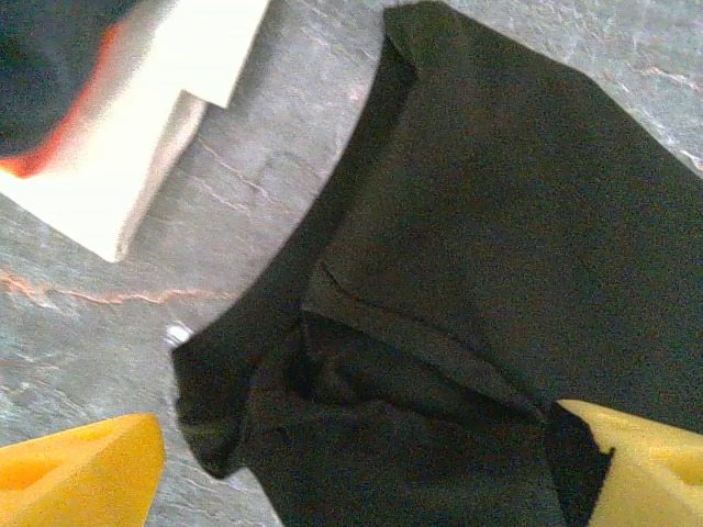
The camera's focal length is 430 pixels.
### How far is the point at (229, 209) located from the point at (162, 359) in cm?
6.5 cm

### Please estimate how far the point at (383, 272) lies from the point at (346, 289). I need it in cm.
1.5 cm

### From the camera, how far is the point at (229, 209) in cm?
16.2 cm

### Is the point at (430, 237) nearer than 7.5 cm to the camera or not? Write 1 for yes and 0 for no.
0

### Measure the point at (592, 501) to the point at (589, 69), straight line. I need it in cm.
14.4 cm

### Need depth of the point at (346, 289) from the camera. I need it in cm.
15.6 cm

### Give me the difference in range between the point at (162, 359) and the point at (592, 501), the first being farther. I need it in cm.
9.2 cm

